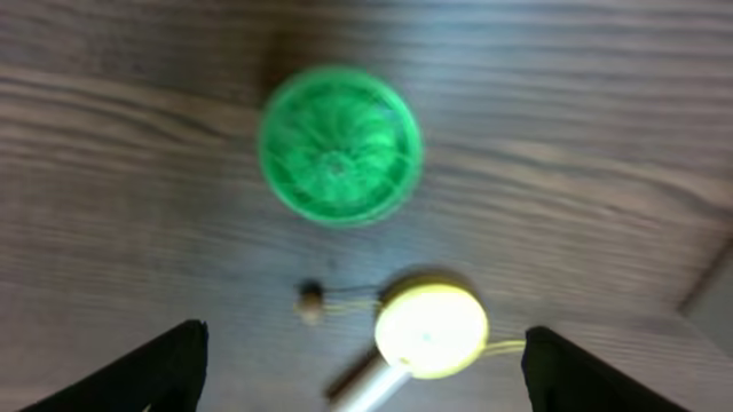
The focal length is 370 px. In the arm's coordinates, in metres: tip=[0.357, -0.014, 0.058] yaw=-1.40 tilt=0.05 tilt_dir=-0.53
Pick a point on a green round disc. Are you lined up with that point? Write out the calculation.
Green round disc: at (339, 132)
Going straight down, the gripper lands at: (361, 224)
Error right in the image ≈ -0.007 m
Error up in the image ≈ 0.045 m
Image right, in the arm's axes = (cos(yaw), sin(yaw)) = (cos(-1.40), sin(-1.40)) = (0.170, -0.985)
Image up, in the arm's axes = (-sin(yaw), cos(yaw)) = (0.985, 0.170)
Move = error right × image right + error up × image up = -0.007 × (0.170, -0.985) + 0.045 × (0.985, 0.170) = (0.043, 0.015) m
Target = tip + move = (0.357, -0.014) + (0.043, 0.015) = (0.400, 0.001) m
Length of the move = √(0.043² + 0.015²) = 0.046 m
Lined up (within 0.02 m)? 0.046 ≥ 0.02, so no
